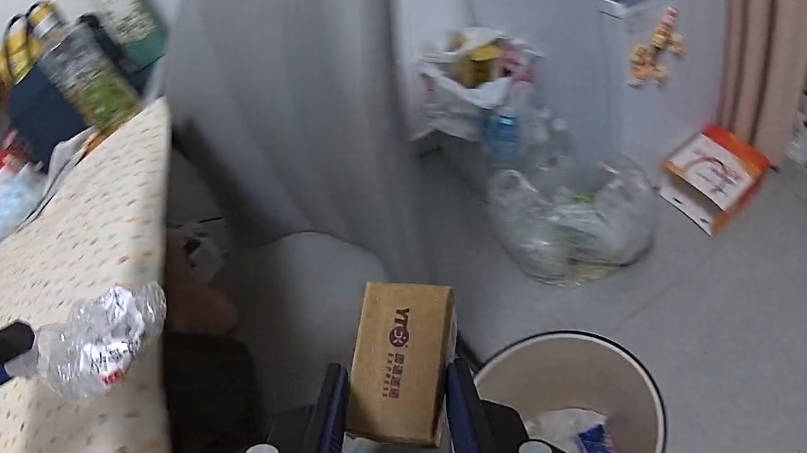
From one end to the other, the small cardboard box located at (407, 330) is roughly 45 mm.
Of the round trash bin located at (549, 371) and the small cardboard box located at (407, 330), the camera is closer to the small cardboard box.
A gripper closing on the small cardboard box located at (407, 330) needs an opening of about 25 mm.
